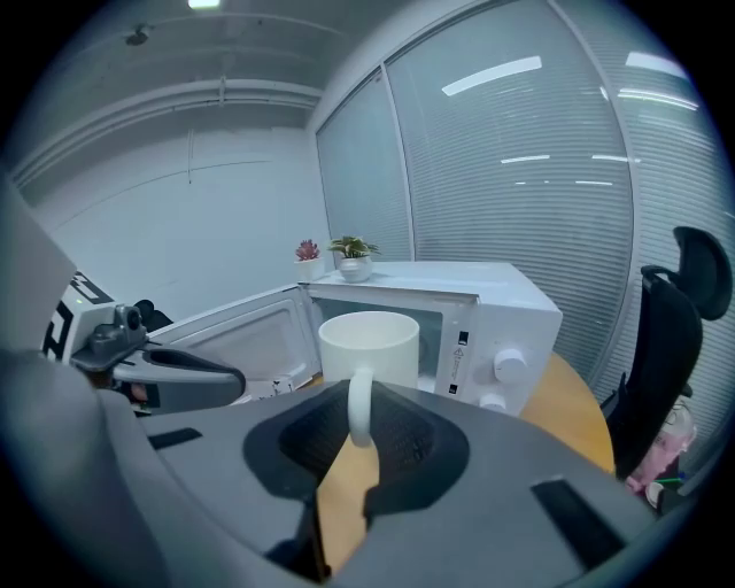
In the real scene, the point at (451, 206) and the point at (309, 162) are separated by 184.7 centimeters, point to point.
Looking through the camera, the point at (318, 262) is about 36.2 centimeters away.
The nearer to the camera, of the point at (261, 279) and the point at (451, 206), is the point at (451, 206).
